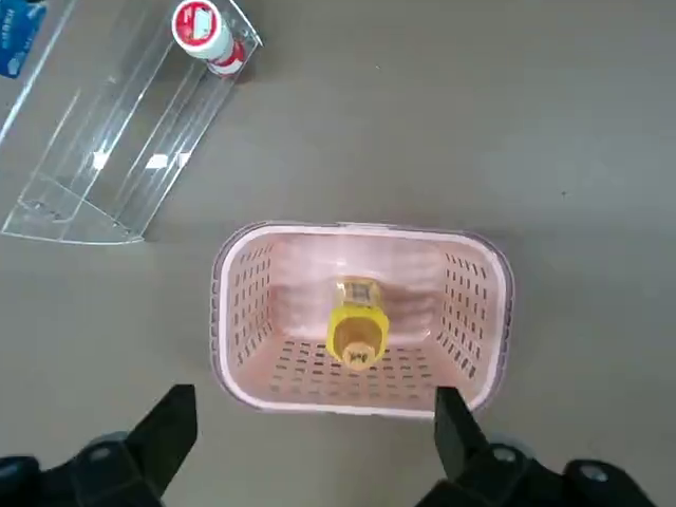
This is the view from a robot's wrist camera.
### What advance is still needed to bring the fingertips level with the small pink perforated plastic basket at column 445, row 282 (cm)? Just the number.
40.0

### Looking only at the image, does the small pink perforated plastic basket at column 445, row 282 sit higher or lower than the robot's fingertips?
higher

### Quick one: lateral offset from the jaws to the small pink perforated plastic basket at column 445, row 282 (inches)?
right 5.7

